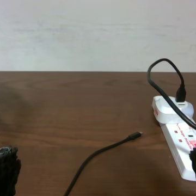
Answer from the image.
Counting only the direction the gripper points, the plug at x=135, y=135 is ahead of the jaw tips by 206mm.
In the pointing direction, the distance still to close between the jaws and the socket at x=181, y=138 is 178mm.
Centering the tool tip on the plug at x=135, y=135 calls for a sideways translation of 65mm right.
